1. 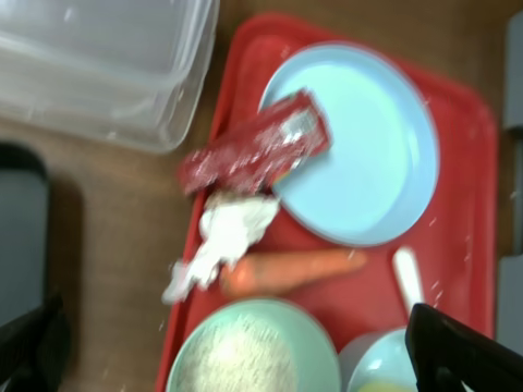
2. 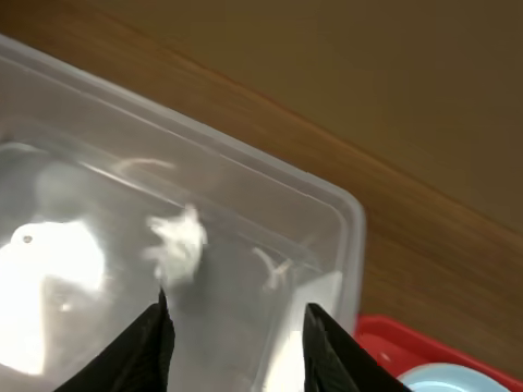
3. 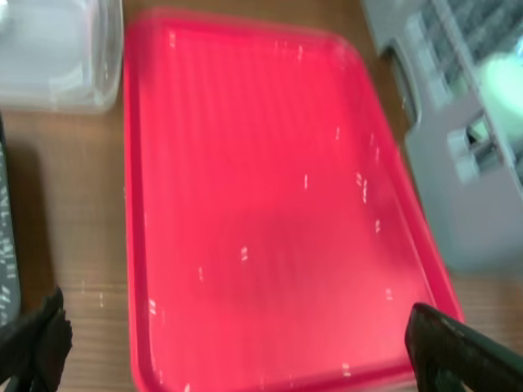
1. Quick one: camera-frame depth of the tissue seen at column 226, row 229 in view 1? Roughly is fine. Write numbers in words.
twenty-five centimetres
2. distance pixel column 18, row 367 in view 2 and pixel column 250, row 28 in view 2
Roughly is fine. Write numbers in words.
thirty-four centimetres
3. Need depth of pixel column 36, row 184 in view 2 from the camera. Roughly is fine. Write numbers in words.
twenty-nine centimetres
